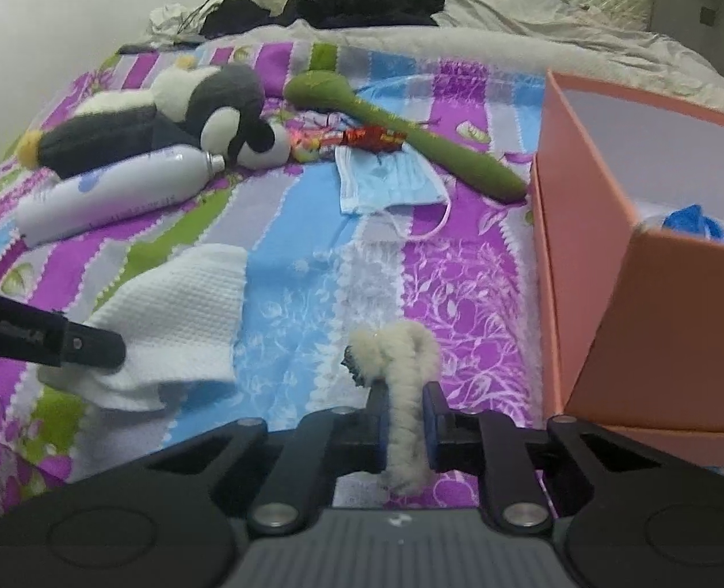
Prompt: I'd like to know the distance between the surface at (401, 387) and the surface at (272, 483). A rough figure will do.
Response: Approx. 3 in.

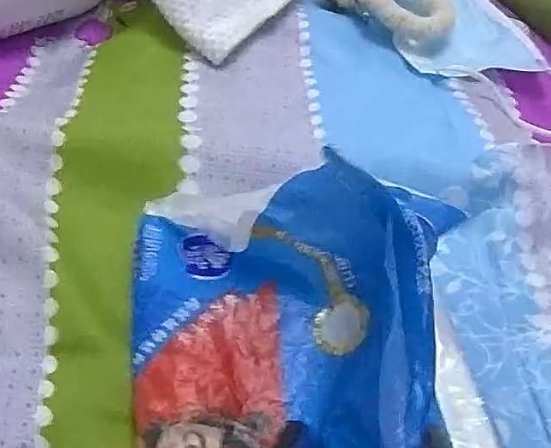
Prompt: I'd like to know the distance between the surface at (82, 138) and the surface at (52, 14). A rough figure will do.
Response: Approx. 4 in.

